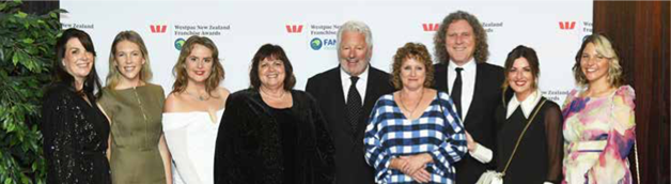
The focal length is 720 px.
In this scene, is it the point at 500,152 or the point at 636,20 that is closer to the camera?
the point at 500,152

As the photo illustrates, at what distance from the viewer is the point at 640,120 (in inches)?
198

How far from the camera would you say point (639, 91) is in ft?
16.4

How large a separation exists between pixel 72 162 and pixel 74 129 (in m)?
0.16

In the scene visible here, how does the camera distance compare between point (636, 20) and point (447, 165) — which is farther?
point (636, 20)

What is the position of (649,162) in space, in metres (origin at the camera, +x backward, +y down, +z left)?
(-5.03, 0.49, -2.18)

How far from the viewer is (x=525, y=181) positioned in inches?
147

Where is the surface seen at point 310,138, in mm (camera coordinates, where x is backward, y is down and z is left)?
(-3814, 245, 132)

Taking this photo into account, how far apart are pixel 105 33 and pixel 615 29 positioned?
11.9ft

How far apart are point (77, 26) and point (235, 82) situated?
1237 millimetres

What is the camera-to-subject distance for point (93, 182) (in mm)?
3646

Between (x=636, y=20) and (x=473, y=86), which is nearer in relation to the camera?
(x=473, y=86)

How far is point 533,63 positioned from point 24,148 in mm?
2692

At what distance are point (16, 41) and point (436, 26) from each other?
9.15 ft

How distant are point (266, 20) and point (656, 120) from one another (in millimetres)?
2819

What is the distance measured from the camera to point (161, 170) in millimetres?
3994

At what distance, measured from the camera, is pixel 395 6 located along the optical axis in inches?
205

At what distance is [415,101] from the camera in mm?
3812

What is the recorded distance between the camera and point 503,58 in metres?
5.18

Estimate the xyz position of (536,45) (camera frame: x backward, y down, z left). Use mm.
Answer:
(-5137, -330, -1430)

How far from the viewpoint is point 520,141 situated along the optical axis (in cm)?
376
